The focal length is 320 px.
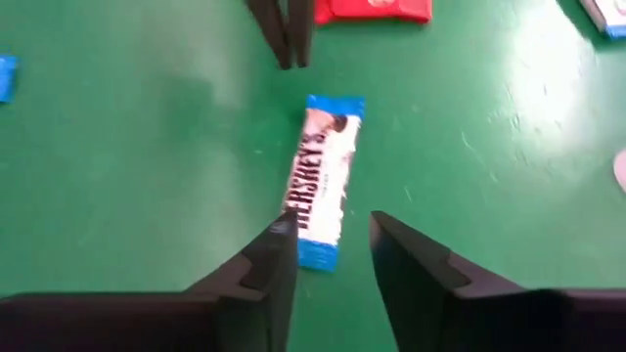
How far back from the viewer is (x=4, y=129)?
0.170 meters

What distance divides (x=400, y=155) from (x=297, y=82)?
0.262 ft

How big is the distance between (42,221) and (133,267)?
52 millimetres

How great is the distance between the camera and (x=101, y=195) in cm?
15.9

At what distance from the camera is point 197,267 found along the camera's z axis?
14.8cm

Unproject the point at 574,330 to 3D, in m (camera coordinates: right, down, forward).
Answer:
(0.030, 0.018, 0.035)

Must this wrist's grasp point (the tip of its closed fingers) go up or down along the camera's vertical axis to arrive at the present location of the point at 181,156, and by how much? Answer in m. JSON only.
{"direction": "up", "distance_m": 0.028}

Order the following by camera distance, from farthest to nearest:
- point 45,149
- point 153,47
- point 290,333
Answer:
point 153,47 > point 45,149 > point 290,333

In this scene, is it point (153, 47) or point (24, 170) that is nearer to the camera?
point (24, 170)

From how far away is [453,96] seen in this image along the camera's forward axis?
0.687 ft

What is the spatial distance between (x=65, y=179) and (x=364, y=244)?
158 mm

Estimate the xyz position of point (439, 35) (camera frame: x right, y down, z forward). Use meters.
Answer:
(0.096, -0.104, 0.234)

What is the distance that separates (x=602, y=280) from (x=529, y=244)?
39mm

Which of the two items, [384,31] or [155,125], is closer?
[155,125]

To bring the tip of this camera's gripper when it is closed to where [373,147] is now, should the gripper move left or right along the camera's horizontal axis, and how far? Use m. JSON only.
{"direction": "right", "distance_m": 0.026}

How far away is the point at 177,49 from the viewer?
8.05 inches

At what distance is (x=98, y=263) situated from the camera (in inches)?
5.72

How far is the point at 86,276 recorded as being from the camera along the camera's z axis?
143 mm

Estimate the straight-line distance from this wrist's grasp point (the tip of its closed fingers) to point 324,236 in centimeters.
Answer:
4.1

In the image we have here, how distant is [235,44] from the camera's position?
211mm

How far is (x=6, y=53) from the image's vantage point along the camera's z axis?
0.626ft

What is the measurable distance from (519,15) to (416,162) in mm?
175

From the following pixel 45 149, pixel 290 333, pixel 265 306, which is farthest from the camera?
pixel 45 149

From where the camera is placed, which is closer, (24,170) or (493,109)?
(24,170)

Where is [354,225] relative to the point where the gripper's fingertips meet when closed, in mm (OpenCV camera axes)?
(12, 8, 55)

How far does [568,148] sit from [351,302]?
0.173m

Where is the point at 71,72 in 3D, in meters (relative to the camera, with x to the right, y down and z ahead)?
(-0.147, -0.062, 0.189)
